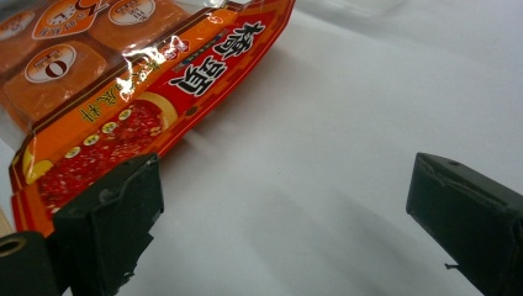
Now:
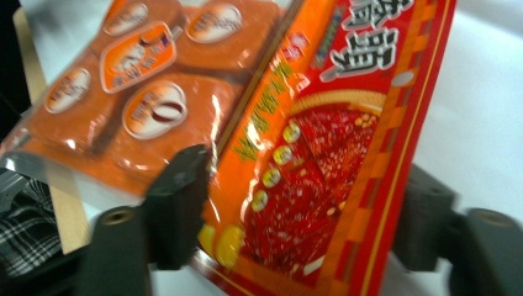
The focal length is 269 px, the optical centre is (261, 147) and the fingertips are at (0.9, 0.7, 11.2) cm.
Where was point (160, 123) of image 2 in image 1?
[46, 74]
